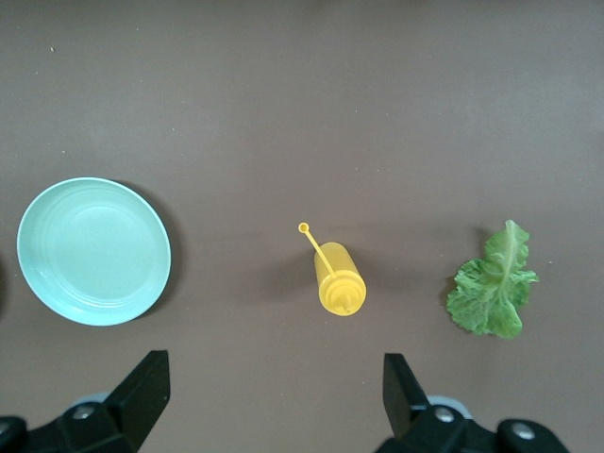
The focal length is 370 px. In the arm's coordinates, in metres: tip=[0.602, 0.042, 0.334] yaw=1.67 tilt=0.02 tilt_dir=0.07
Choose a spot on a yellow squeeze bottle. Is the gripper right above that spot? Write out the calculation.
Yellow squeeze bottle: pixel (343, 292)
Going straight down, the gripper lands at: (294, 238)
Gap right in the image ≈ 0.049 m
Gap up in the image ≈ -0.028 m
Image right, in the arm's axes = (cos(yaw), sin(yaw)) = (cos(1.67), sin(1.67)) = (-0.099, 0.995)
Image up, in the arm's axes = (-sin(yaw), cos(yaw)) = (-0.995, -0.099)
Move = gap right × image right + gap up × image up = 0.049 × (-0.099, 0.995) + (-0.028) × (-0.995, -0.099) = (0.023, 0.052) m
Target = tip + move = (0.602, 0.042) + (0.023, 0.052) = (0.625, 0.094) m
Distance to move = √(0.023² + 0.052²) = 0.057 m
Lined up (within 0.02 m)? 0.057 ≥ 0.02, so no
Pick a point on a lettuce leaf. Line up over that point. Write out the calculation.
Lettuce leaf: pixel (494, 283)
Going straight down, the gripper lands at: (294, 238)
Gap right in the image ≈ 0.269 m
Gap up in the image ≈ -0.062 m
Image right, in the arm's axes = (cos(yaw), sin(yaw)) = (cos(1.67), sin(1.67)) = (-0.099, 0.995)
Image up, in the arm's axes = (-sin(yaw), cos(yaw)) = (-0.995, -0.099)
Move = gap right × image right + gap up × image up = 0.269 × (-0.099, 0.995) + (-0.062) × (-0.995, -0.099) = (0.035, 0.274) m
Target = tip + move = (0.602, 0.042) + (0.035, 0.274) = (0.637, 0.316) m
Distance to move = √(0.035² + 0.274²) = 0.276 m
Lined up before moving (within 0.02 m)? 0.276 ≥ 0.02, so no
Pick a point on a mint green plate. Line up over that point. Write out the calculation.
Mint green plate: pixel (92, 244)
Going straight down, the gripper lands at: (294, 238)
Gap right in the image ≈ -0.273 m
Gap up in the image ≈ -0.005 m
Image right, in the arm's axes = (cos(yaw), sin(yaw)) = (cos(1.67), sin(1.67)) = (-0.099, 0.995)
Image up, in the arm's axes = (-sin(yaw), cos(yaw)) = (-0.995, -0.099)
Move = gap right × image right + gap up × image up = -0.273 × (-0.099, 0.995) + (-0.005) × (-0.995, -0.099) = (0.032, -0.271) m
Target = tip + move = (0.602, 0.042) + (0.032, -0.271) = (0.634, -0.229) m
Distance to move = √(0.032² + (-0.271)²) = 0.273 m
Lined up before moving (within 0.02 m)? 0.273 ≥ 0.02, so no
